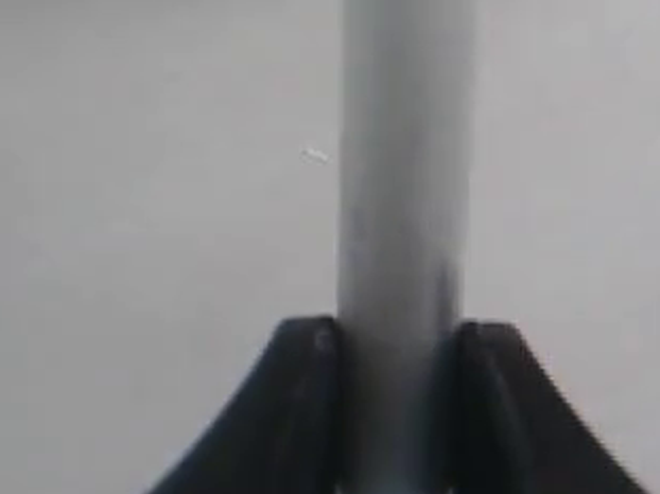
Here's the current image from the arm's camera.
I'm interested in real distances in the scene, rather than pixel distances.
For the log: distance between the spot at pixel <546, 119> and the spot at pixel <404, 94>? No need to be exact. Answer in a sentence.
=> The spot at pixel <546, 119> and the spot at pixel <404, 94> sit about 18 centimetres from each other.
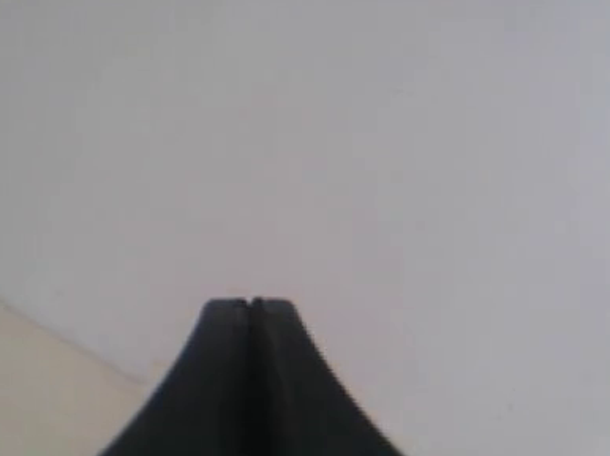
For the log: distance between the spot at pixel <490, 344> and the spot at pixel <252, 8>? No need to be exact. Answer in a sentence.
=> The spot at pixel <490, 344> and the spot at pixel <252, 8> sit about 32 centimetres from each other.
